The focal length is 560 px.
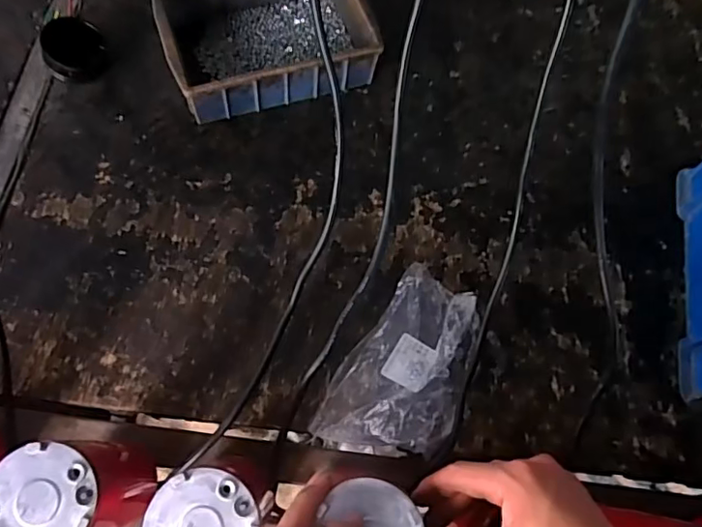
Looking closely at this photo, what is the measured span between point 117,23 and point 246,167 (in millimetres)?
282

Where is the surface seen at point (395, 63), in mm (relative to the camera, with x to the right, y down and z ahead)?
(58, -258, 718)

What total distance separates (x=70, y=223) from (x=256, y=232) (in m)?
0.208

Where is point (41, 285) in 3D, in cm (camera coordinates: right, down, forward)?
(-33.1, 2.4, 58.5)

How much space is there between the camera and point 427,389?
0.544 metres

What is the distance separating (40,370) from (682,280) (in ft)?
2.307

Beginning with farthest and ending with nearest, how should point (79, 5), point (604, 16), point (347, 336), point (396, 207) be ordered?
1. point (604, 16)
2. point (79, 5)
3. point (396, 207)
4. point (347, 336)

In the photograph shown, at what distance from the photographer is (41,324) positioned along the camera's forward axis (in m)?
0.570

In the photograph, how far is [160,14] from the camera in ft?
2.123

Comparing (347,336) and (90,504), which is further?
(347,336)

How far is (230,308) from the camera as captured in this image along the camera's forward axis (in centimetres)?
59.6

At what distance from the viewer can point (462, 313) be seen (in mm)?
598

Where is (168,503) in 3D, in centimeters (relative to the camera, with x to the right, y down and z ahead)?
(-12.1, 15.9, 37.1)

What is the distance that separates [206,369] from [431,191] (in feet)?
1.073

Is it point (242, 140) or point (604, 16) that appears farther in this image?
point (604, 16)

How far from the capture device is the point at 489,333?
60.5 centimetres

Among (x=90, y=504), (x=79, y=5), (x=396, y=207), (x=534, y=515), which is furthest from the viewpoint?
(x=79, y=5)

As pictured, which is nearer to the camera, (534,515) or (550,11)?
(534,515)

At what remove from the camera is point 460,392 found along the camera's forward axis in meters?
0.540

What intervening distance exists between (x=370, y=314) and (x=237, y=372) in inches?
5.99

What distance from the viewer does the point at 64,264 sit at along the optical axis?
1.949 feet

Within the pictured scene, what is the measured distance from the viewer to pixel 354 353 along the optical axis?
1.901 ft

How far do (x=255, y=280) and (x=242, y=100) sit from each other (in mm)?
220
